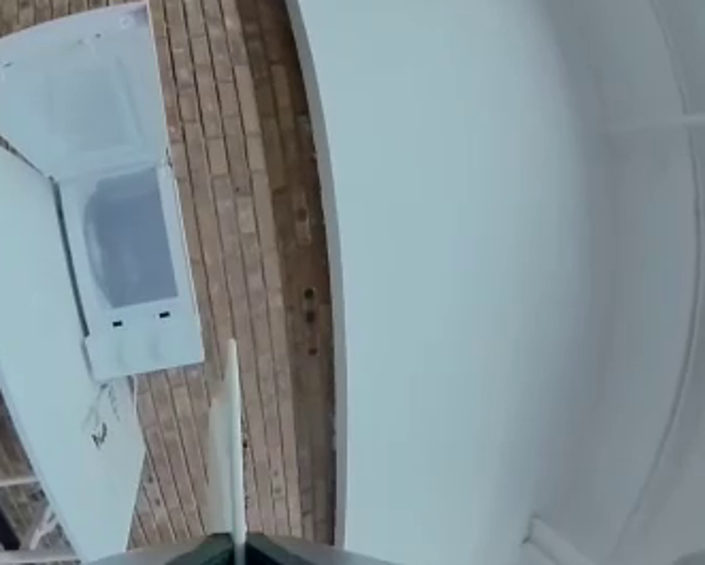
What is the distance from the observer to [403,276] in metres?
1.039

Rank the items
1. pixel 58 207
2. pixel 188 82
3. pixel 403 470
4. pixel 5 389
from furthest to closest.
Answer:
pixel 403 470, pixel 188 82, pixel 58 207, pixel 5 389

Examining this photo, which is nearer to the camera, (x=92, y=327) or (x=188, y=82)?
(x=92, y=327)

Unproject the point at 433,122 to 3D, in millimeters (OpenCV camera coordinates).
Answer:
(279, -520, 1103)

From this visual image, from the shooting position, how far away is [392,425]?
1.044m

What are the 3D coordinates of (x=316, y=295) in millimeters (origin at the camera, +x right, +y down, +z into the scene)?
(-114, 39, 1062)

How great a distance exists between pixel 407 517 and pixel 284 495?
0.521m

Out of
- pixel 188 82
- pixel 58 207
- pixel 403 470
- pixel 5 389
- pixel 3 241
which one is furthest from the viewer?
pixel 403 470

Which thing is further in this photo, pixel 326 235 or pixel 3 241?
pixel 326 235

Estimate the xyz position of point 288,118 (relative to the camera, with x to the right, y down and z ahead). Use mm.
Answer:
(-174, -531, 1028)

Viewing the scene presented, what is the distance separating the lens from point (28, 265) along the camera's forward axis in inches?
13.25

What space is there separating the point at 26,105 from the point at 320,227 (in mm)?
850

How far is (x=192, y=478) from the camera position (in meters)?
0.852

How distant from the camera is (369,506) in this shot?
1.032 metres

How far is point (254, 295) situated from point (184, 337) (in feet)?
1.318

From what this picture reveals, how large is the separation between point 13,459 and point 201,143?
3.913 feet

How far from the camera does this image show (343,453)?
985mm

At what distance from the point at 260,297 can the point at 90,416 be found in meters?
0.616

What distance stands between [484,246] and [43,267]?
1.258 metres

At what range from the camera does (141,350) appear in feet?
1.732

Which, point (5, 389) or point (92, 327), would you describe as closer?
point (5, 389)

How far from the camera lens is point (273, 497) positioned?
996mm

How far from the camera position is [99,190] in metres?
0.530
